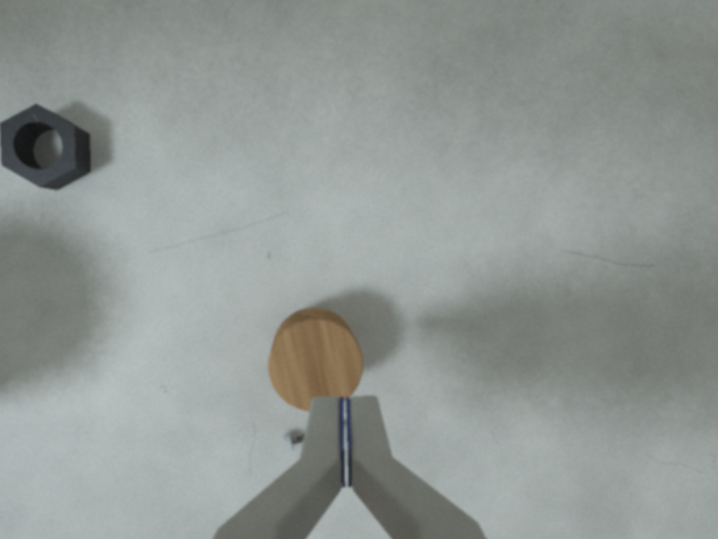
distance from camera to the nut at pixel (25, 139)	181 mm
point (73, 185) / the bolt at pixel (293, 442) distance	135 mm
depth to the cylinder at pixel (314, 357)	177 mm
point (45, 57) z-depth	187 mm
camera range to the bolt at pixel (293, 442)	203 mm
